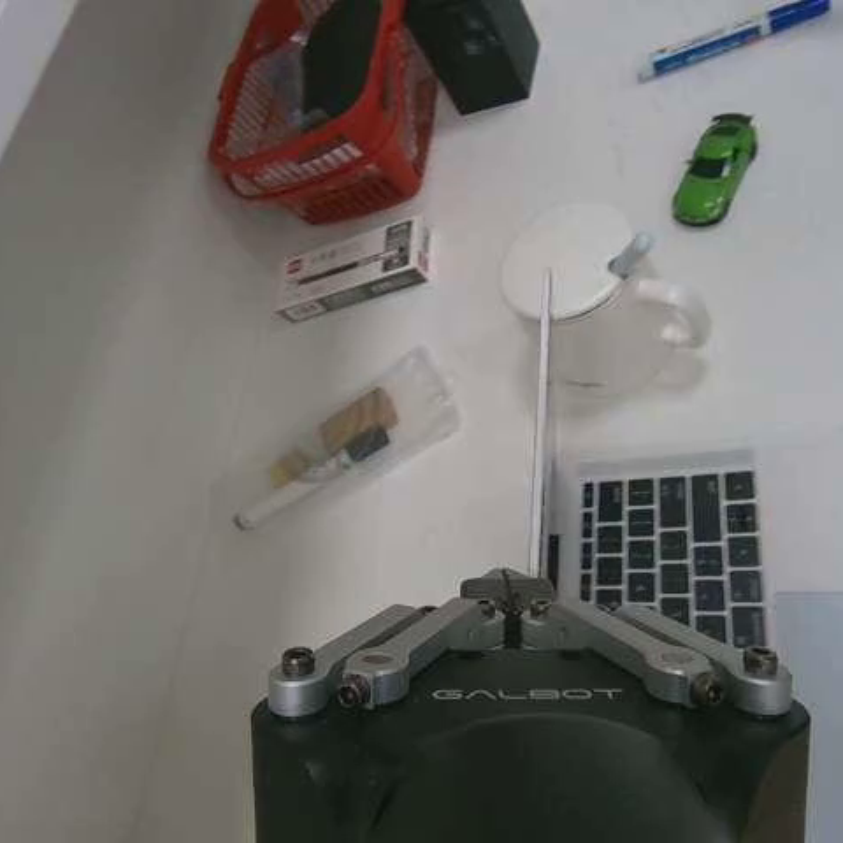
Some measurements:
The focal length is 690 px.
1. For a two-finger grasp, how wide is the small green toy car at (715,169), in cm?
3.7 centimeters.
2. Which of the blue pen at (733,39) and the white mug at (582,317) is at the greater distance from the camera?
The blue pen.
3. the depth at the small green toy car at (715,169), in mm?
468 millimeters.
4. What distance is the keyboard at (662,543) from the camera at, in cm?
39.2 centimeters.
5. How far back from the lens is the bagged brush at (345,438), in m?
0.528 meters.
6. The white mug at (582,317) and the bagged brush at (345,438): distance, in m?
0.224 meters.
